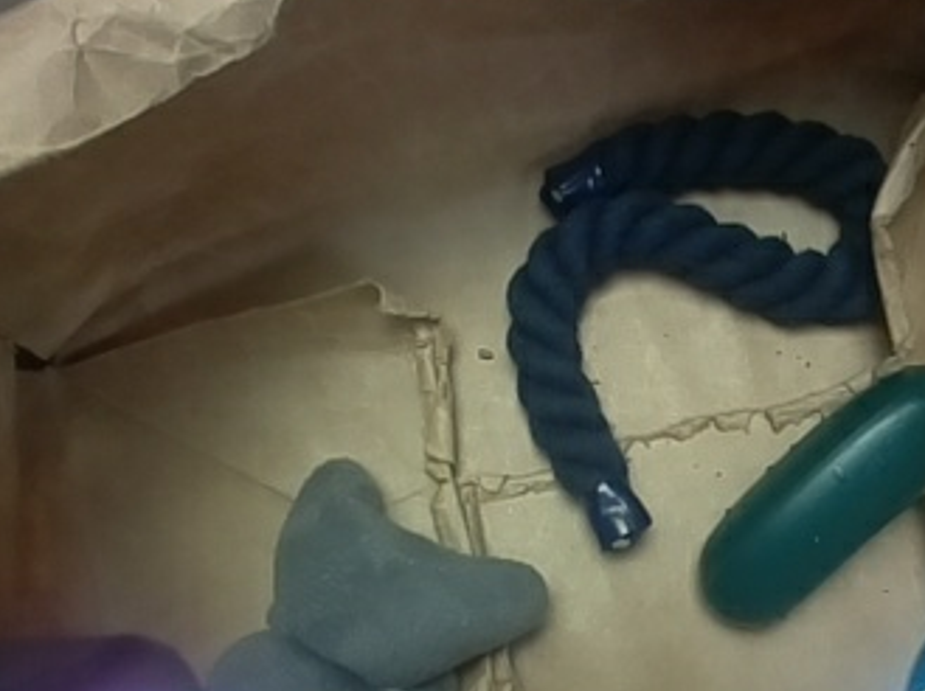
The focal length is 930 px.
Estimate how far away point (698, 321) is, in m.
0.227
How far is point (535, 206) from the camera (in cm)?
22.8
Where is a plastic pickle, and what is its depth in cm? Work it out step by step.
Position in the image: (836, 498)
Endpoints: (793, 445), (872, 535)
Apparent size = sqrt((872 - 793)**2 + (535 - 445)**2) = 120 px
Actual size ~ 2.5 cm
Distance from the camera = focal length * actual size / apparent size = 930 * 2.5 / 120 = 19.4 cm
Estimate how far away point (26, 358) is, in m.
0.209
